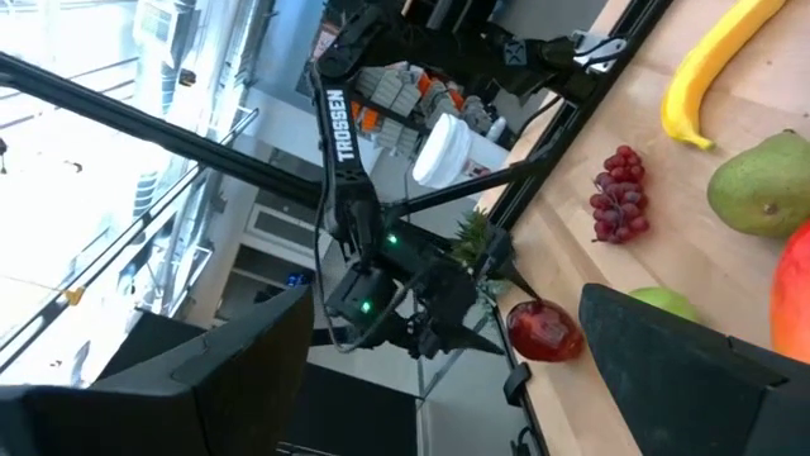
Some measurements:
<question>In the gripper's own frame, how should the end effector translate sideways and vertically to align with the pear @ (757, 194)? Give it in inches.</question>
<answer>10.1 in to the right, then 1.1 in down</answer>
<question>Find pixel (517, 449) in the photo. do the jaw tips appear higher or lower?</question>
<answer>Higher</answer>
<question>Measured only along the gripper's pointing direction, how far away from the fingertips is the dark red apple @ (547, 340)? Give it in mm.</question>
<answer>About 306 mm</answer>
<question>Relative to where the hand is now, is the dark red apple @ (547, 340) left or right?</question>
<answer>Right</answer>
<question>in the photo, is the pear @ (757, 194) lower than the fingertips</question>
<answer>No</answer>
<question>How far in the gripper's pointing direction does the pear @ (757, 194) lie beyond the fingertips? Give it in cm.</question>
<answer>About 20.4 cm</answer>
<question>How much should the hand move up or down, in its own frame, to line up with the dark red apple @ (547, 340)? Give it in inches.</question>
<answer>9.1 in down</answer>
